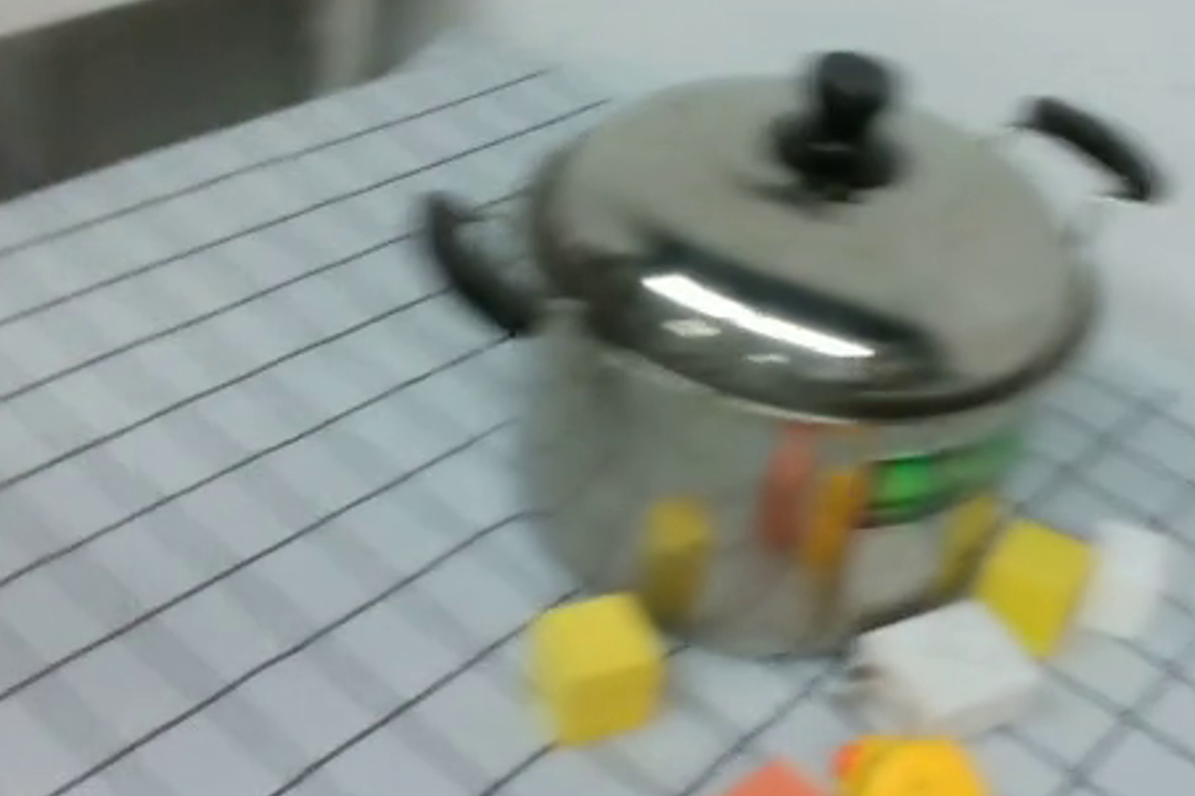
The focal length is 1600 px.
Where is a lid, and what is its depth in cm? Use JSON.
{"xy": [812, 247], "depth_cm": 54.7}
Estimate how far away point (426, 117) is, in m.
0.910
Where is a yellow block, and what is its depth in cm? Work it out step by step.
Location: (596, 643)
Endpoints: (578, 603), (621, 731)
Span in pixels = sqrt((621 - 578)^2 + (731 - 603)^2) = 135 px
Actual span: about 4.8 cm
Depth = focal length * actual span / span in pixels = 1600 * 4.8 / 135 = 56.9 cm
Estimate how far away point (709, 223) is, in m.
0.549
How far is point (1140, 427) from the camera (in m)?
0.783
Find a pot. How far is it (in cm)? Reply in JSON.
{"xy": [799, 305], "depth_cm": 53.0}
